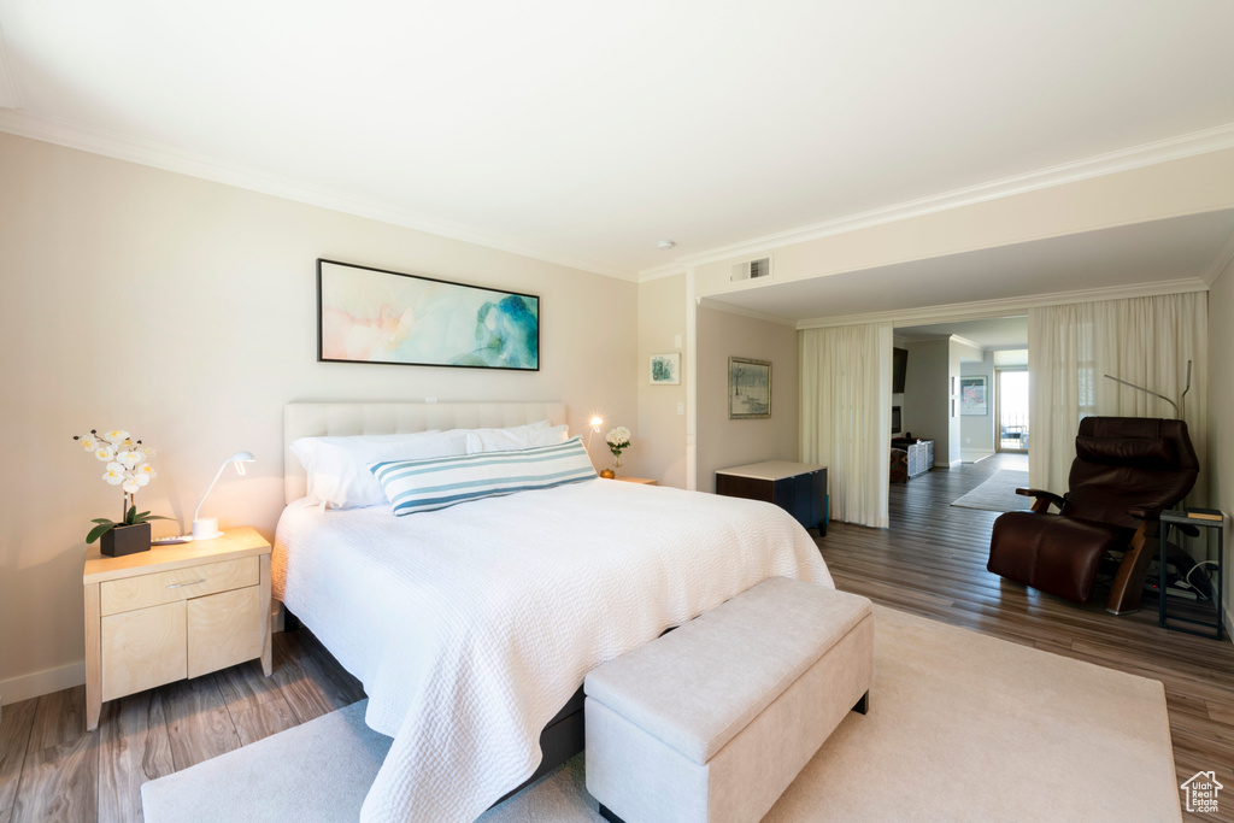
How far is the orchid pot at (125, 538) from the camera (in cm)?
229.3
